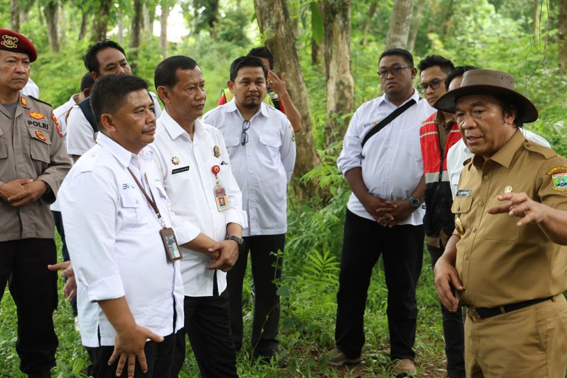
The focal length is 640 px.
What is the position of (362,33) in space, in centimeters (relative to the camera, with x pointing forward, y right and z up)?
(1900, 235, 464)

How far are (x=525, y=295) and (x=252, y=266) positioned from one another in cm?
283

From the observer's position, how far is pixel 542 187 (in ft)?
8.42

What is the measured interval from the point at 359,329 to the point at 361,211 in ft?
3.04

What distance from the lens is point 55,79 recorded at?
16669 millimetres

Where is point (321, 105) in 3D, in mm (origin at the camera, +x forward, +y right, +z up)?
(11274, 669, 1462)

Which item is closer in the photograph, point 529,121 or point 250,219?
point 529,121

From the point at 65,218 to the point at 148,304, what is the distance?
510mm

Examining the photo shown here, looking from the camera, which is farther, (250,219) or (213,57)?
(213,57)

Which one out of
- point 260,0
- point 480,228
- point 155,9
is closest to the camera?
point 480,228

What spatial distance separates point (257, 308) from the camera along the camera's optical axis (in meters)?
5.19

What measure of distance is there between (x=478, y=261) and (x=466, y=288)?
0.15 meters

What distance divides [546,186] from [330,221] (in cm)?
435

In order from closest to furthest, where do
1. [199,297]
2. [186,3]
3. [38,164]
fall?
[199,297] → [38,164] → [186,3]

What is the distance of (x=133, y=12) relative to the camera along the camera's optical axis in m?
17.1

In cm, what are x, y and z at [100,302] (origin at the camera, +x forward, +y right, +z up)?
(265, -74, -46)

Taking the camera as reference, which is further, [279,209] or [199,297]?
[279,209]

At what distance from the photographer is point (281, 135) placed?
5.29 metres

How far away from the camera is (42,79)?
56.0ft

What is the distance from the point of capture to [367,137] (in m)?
4.98

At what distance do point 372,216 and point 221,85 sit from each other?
14.7 m

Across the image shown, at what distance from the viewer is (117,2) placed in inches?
542

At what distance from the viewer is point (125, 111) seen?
292 cm
